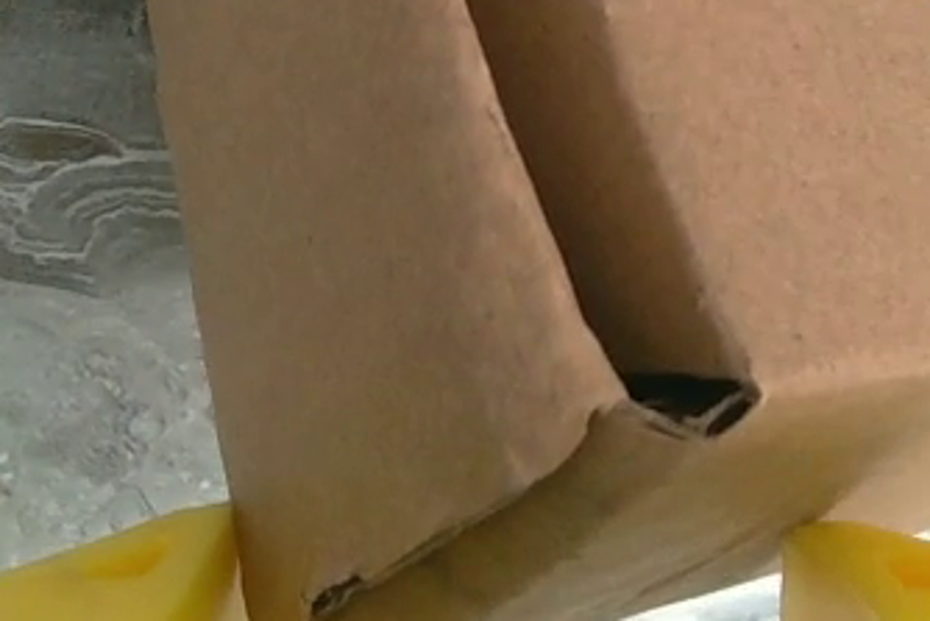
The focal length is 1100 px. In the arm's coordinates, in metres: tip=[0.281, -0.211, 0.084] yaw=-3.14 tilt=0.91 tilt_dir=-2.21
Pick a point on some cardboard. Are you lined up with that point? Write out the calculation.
Cardboard: pixel (775, 40)
Spot straight below the gripper: (530, 577)
Offset right in the picture ≈ 0.000 m
Offset up in the picture ≈ 0.040 m
Picture right, in the arm's axes = (cos(yaw), sin(yaw)) = (cos(-3.14), sin(-3.14)) = (-1.000, -0.002)
Picture up, in the arm's axes = (-sin(yaw), cos(yaw)) = (0.002, -1.000)
Move = offset right × picture right + offset up × picture up = 0.000 × (-1.000, -0.002) + 0.040 × (0.002, -1.000) = (0.000, -0.040) m
Goal = tip + move = (0.281, -0.211) + (0.000, -0.040) = (0.281, -0.251) m
Length of the move = √(0.000² + (-0.040)²) = 0.040 m
Lined up (within 0.02 m)? 0.040 ≥ 0.02, so no
